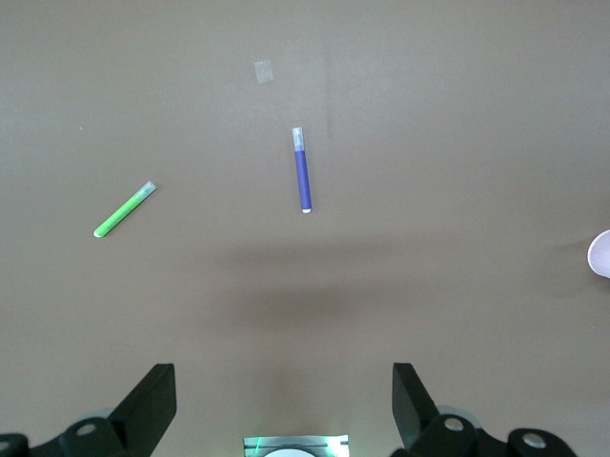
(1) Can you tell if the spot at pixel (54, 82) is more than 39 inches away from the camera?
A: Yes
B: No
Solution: B
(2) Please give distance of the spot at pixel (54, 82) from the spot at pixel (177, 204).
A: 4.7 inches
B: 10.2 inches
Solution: B
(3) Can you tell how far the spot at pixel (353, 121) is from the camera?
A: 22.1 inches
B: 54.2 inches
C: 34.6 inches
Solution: A
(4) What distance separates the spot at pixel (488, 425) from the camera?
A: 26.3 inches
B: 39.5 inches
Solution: A
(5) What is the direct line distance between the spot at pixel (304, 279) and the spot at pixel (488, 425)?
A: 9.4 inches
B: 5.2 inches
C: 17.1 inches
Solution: C
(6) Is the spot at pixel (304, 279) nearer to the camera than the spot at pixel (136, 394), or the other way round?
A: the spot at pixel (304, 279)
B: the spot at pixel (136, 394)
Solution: B
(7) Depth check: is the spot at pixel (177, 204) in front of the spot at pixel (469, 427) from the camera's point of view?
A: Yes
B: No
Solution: B
